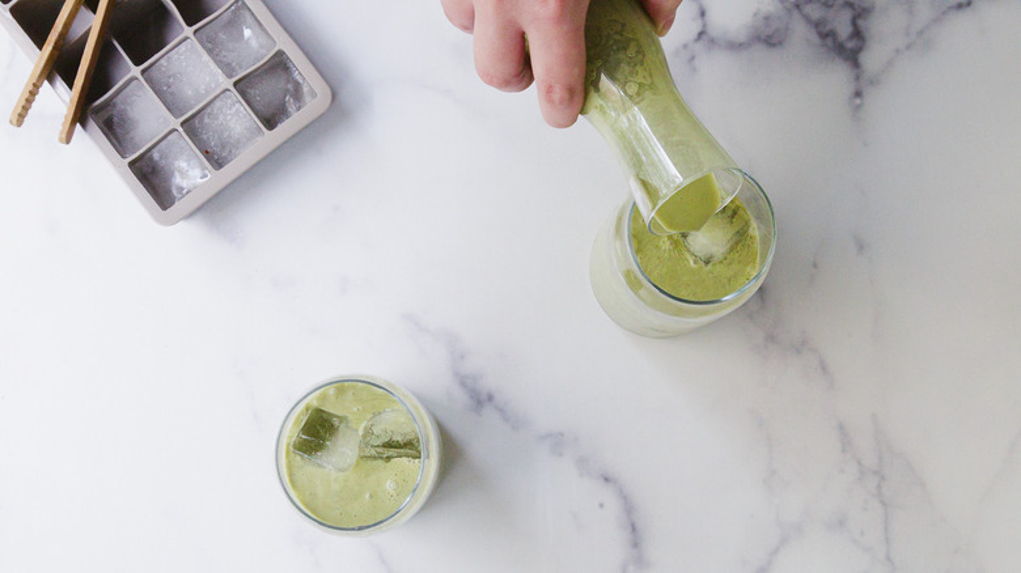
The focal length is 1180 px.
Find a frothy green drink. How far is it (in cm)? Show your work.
Position in the image: (358, 455)
Edge pixels: (278, 462), (437, 449)
Size in the image = sqrt((437 - 278)^2 + (462 - 449)^2) = 160 px
Physical size: about 8.4 cm
Depth = focal length * physical size / size in the image = 1180 * 8.4 / 160 = 62.0 cm
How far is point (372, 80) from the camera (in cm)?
67.8
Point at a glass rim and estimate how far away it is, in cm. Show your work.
Position in the image: (291, 420)
Edge pixels: (327, 529), (369, 376)
Size in the image = sqrt((369 - 327)^2 + (529 - 376)^2) = 159 px
Physical size: about 8.3 cm
Depth = focal length * physical size / size in the image = 1180 * 8.3 / 159 = 61.6 cm
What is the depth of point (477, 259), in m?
0.668
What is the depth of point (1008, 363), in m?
0.646
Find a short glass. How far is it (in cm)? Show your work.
Position in the image: (653, 300)
Edge pixels: (596, 298), (775, 240)
Size in the image = sqrt((775 - 596)^2 + (298 - 240)^2) = 188 px
Physical size: about 9.5 cm
Depth = focal length * physical size / size in the image = 1180 * 9.5 / 188 = 59.6 cm
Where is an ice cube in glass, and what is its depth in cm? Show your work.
Position in the image: (327, 440)
Edge pixels: (301, 424), (358, 458)
Size in the image = sqrt((358 - 301)^2 + (458 - 424)^2) = 66 px
Physical size: about 3.5 cm
Depth = focal length * physical size / size in the image = 1180 * 3.5 / 66 = 62.6 cm
